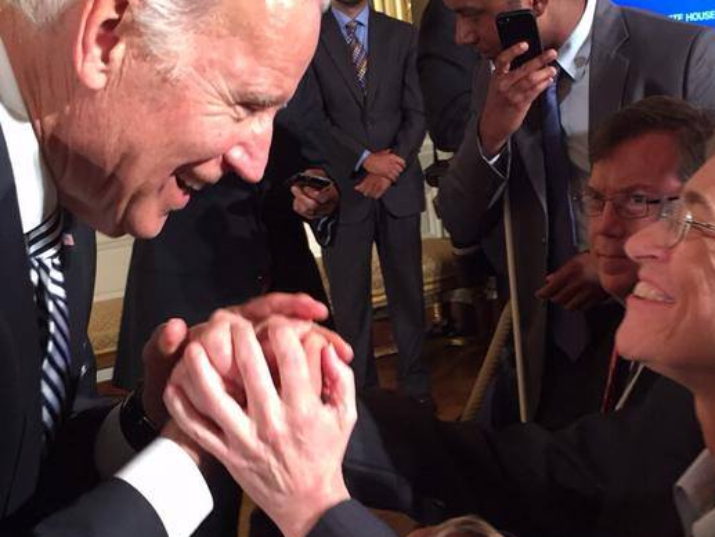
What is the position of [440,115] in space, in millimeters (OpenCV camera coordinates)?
(365, -672, 4945)

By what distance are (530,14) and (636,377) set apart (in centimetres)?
100

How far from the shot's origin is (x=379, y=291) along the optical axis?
241 inches

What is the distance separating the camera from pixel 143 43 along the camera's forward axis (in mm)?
1166

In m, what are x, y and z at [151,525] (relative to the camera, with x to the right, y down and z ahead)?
(-0.20, 0.25, 1.14)

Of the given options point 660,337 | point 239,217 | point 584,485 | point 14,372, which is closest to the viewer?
point 14,372

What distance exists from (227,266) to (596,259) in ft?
6.35

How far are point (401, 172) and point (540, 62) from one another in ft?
7.94

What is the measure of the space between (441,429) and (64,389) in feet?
1.97

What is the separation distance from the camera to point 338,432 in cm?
123

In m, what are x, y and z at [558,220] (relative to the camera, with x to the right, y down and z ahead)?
(0.48, -0.12, 2.70)

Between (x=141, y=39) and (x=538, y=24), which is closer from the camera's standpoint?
(x=141, y=39)

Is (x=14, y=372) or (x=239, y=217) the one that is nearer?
(x=14, y=372)

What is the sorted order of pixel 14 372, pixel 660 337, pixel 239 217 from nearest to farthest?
1. pixel 14 372
2. pixel 660 337
3. pixel 239 217

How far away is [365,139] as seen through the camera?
16.4 feet

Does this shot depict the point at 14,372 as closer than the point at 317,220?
Yes

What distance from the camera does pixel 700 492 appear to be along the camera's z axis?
1.51 meters

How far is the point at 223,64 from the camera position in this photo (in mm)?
1206

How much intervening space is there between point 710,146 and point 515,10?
1207 millimetres

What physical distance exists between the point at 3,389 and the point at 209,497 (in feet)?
0.79

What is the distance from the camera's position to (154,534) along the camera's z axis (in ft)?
3.73

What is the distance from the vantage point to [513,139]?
2.72 meters

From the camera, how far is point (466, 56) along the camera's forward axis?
189 inches
